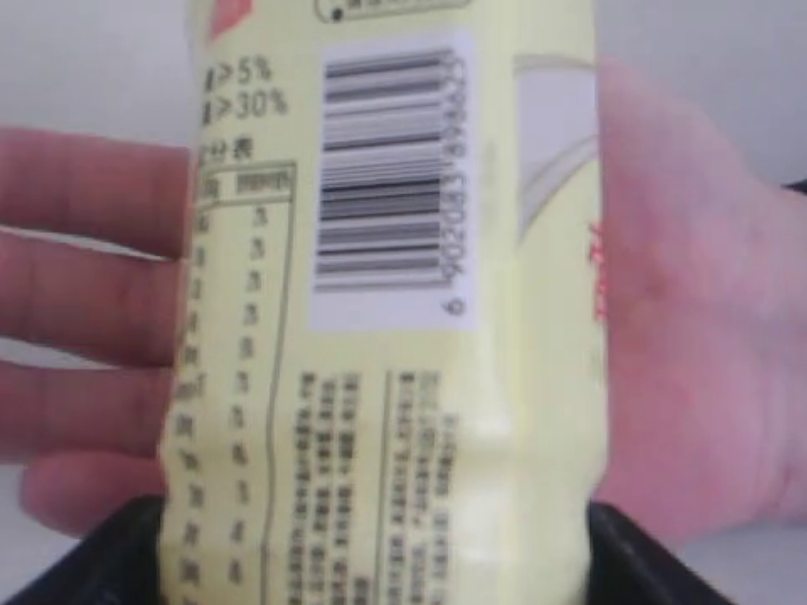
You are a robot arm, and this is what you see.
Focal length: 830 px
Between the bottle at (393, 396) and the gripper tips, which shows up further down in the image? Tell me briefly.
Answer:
The gripper tips are further down in the image.
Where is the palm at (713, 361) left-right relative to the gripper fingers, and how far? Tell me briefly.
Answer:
Roughly 56 mm right for the palm at (713, 361).
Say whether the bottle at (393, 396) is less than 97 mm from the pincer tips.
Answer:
Yes
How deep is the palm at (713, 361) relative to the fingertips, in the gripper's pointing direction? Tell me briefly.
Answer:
Around 30 mm to go.
